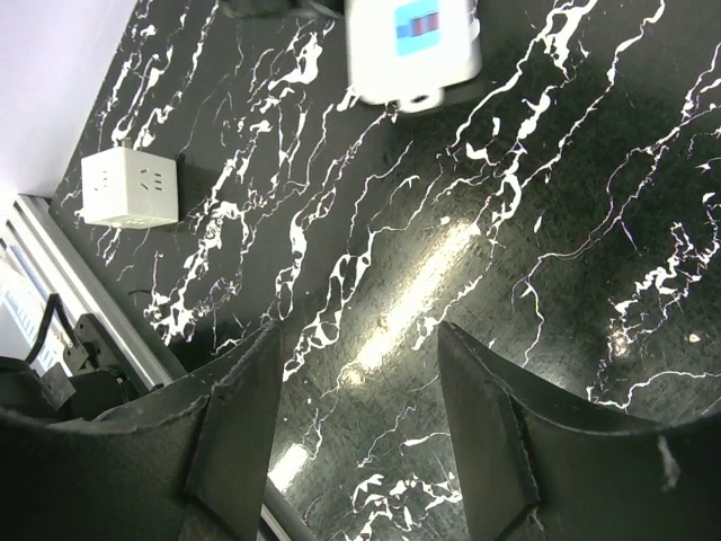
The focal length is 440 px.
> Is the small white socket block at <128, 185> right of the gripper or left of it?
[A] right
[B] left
[B]
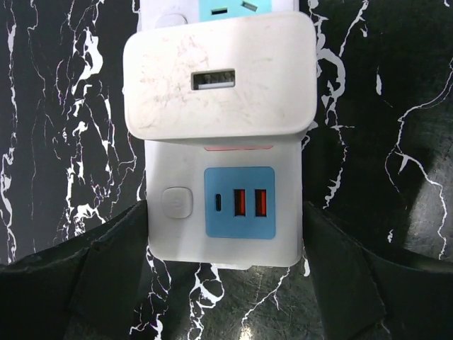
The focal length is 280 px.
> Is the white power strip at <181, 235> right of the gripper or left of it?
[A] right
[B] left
[B]
